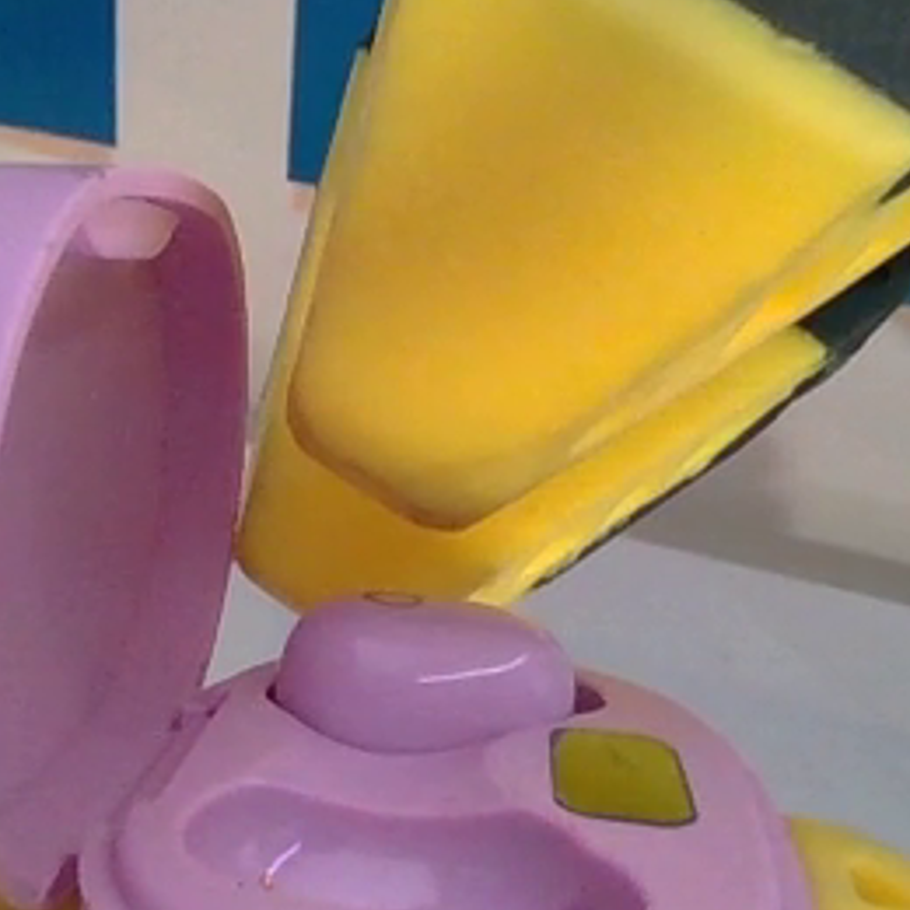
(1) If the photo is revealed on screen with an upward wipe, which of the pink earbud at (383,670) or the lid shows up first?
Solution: the pink earbud
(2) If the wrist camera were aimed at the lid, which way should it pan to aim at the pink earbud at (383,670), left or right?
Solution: right
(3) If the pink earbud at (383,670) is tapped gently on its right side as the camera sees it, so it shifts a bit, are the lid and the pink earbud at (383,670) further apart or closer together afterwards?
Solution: closer together
